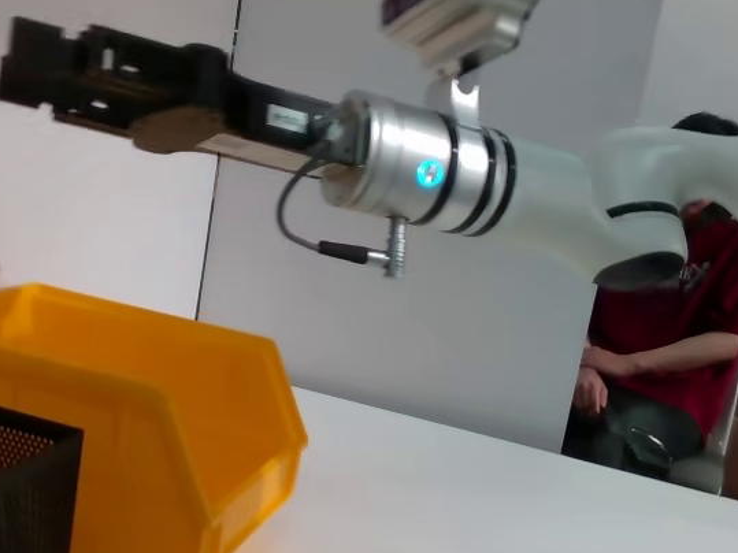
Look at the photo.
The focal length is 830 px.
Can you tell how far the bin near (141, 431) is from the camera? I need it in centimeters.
approximately 42.2 cm

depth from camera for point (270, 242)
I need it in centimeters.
approximately 87.4 cm

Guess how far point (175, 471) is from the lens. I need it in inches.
approximately 16.5 in

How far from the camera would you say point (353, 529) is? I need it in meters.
approximately 0.573 m

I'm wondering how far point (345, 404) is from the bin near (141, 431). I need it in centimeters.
approximately 44.1 cm

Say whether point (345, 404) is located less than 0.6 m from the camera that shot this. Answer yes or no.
no

